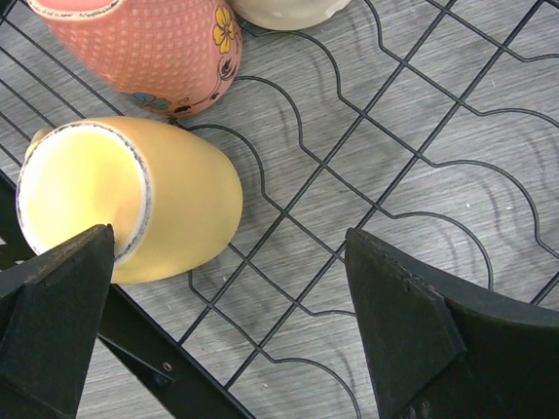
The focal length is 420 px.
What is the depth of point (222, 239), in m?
0.226
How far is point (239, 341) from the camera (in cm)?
26.8
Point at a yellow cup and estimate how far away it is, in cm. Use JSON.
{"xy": [125, 172], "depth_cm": 15.2}
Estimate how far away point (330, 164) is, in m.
0.258
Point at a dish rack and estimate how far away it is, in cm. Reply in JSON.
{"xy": [368, 114], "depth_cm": 25.4}
